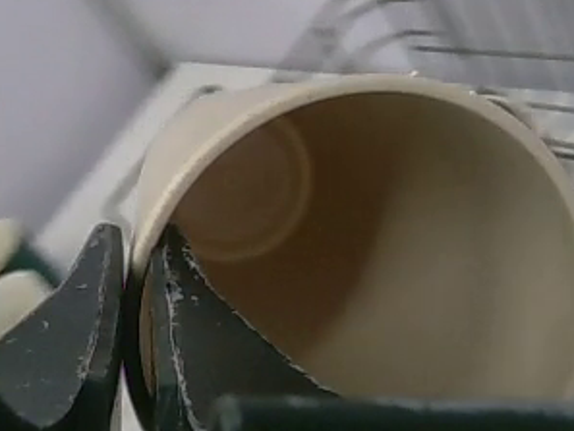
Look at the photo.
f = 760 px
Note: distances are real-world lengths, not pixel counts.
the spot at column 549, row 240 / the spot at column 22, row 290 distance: 614 mm
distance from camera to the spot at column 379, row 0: 705 mm
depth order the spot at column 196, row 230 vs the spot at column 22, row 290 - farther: the spot at column 22, row 290
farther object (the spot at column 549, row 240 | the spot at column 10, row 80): the spot at column 10, row 80
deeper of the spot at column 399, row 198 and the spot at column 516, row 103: the spot at column 516, row 103
